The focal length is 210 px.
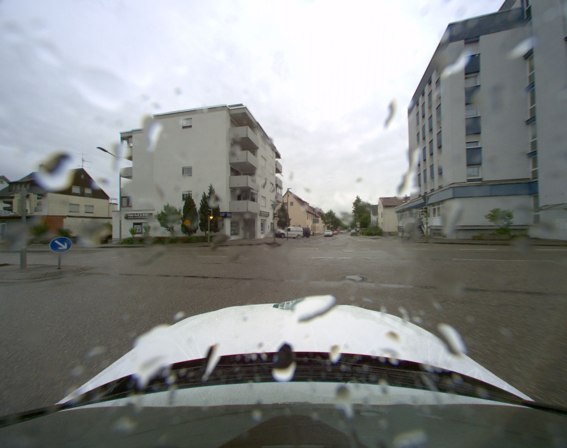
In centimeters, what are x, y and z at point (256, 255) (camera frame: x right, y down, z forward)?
(-157, 166, 1088)

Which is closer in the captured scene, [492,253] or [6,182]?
[492,253]

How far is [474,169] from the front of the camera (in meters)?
19.3

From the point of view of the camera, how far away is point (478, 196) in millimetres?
18854

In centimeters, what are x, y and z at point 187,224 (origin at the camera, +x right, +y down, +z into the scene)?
(-936, 17, 1994)

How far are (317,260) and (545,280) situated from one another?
6263mm

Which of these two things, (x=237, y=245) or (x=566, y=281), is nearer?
(x=566, y=281)

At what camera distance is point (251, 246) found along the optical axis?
16102mm

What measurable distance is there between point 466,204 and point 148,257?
2507cm

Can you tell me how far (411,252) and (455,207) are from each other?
13324 mm

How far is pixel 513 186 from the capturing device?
1806cm

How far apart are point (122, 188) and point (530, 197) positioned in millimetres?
44675

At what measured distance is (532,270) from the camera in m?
6.21

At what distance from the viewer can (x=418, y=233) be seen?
26582mm

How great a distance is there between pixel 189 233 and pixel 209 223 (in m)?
3.33

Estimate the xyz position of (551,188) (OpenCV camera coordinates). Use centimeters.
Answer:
(1971, -255, 1586)

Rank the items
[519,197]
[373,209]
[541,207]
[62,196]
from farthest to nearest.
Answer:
1. [373,209]
2. [62,196]
3. [519,197]
4. [541,207]

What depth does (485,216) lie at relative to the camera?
1868 centimetres

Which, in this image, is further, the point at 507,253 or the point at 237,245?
the point at 237,245

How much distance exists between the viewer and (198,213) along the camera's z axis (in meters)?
20.8

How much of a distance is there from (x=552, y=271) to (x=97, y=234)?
43.5 metres

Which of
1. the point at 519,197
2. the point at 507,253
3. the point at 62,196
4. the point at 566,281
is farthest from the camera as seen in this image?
the point at 62,196

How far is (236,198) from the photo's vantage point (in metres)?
25.6
